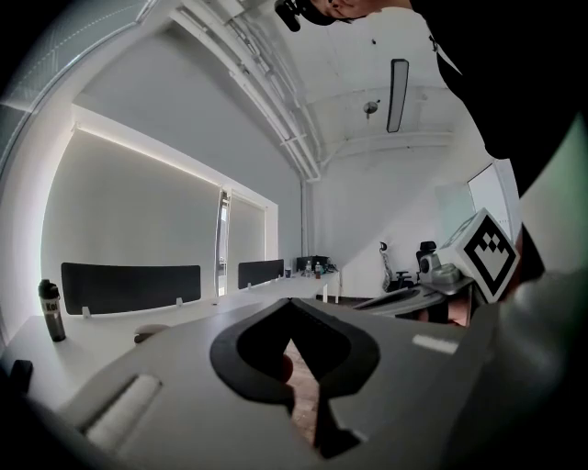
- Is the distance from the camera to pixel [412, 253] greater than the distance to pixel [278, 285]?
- Yes.
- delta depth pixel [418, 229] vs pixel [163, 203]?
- 1.45m.
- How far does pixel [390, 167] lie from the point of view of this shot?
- 2.51m.
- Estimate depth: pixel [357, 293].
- 2.59m.
